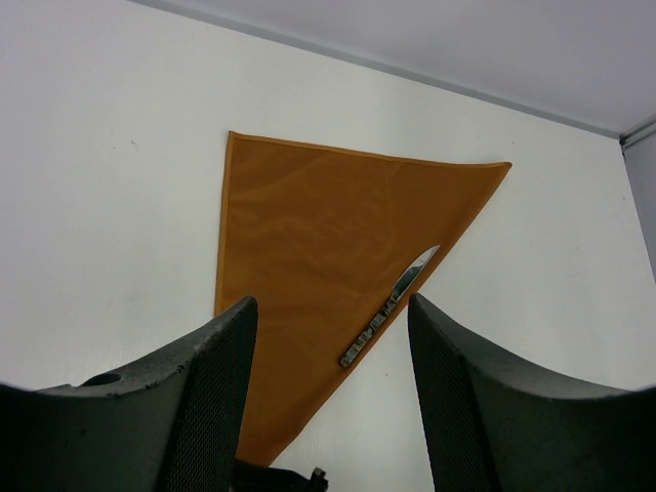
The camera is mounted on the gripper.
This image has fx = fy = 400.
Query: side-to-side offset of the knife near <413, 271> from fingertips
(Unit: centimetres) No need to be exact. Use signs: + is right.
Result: 12
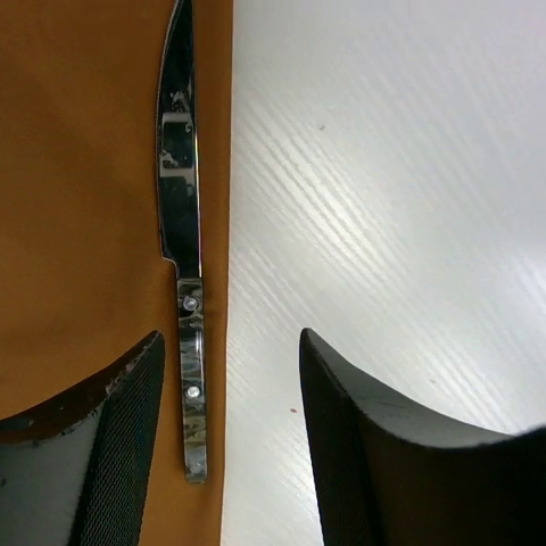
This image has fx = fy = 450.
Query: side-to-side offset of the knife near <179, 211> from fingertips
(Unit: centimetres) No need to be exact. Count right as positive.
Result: -2
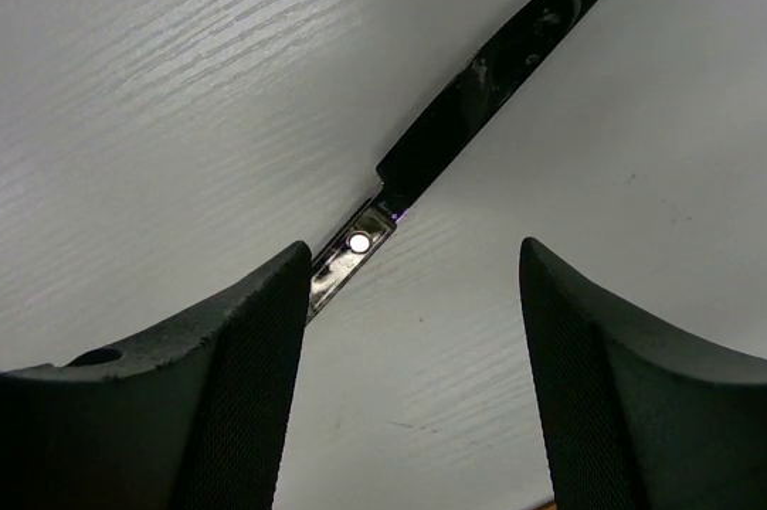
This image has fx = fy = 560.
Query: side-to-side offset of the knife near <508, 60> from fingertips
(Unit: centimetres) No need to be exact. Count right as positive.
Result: 3
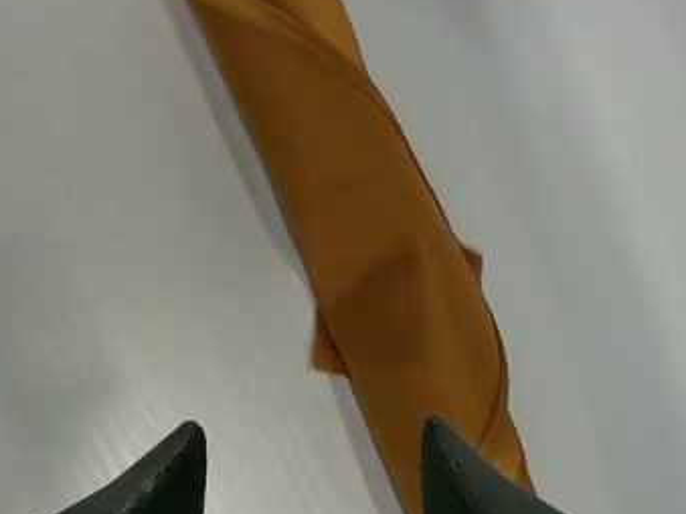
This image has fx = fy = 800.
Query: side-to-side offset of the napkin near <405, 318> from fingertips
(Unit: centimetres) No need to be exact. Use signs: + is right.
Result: 3
